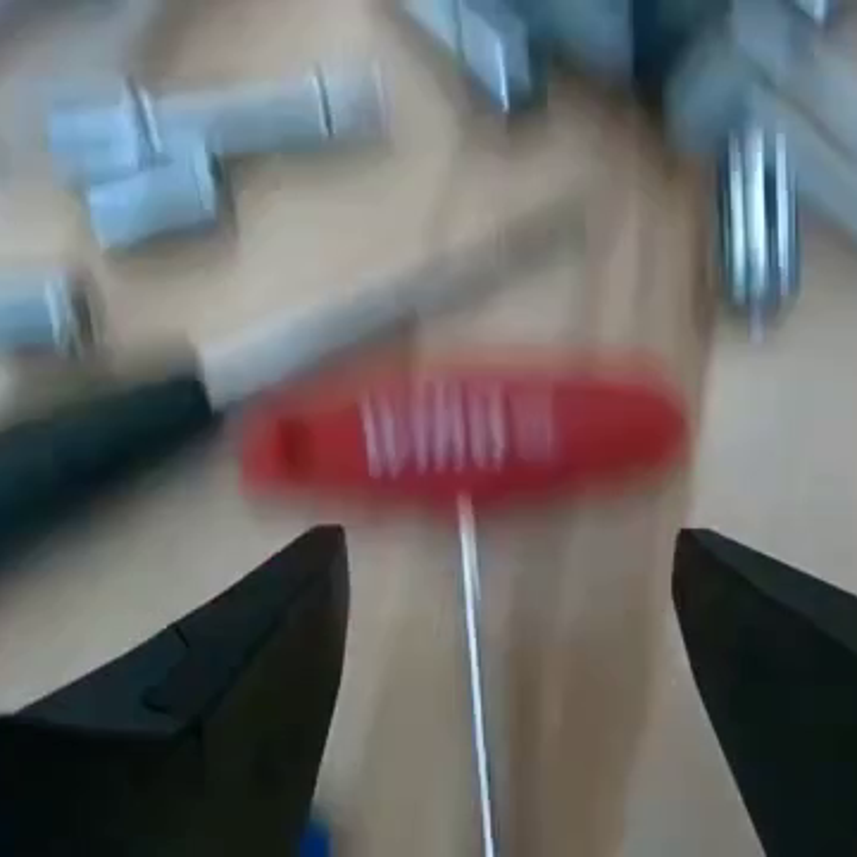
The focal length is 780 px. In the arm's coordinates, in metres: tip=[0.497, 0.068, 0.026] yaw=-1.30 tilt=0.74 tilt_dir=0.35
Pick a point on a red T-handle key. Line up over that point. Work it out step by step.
Red T-handle key: at (470, 439)
Spot straight below the gripper: (513, 594)
Error right in the image ~ -0.007 m
Error up in the image ~ 0.024 m
Image right, in the arm's axes = (cos(yaw), sin(yaw)) = (cos(-1.30), sin(-1.30)) = (0.267, -0.964)
Image up, in the arm's axes = (-sin(yaw), cos(yaw)) = (0.964, 0.267)
Move = error right * image right + error up * image up = -0.007 * (0.267, -0.964) + 0.024 * (0.964, 0.267) = (0.021, 0.013) m
Goal = tip + move = (0.497, 0.068) + (0.021, 0.013) = (0.518, 0.081) m
Distance to move = sqrt(0.021**2 + 0.013**2) = 0.025 m
Lined up to begin with (within 0.02 m)? 0.025 >= 0.02, so no
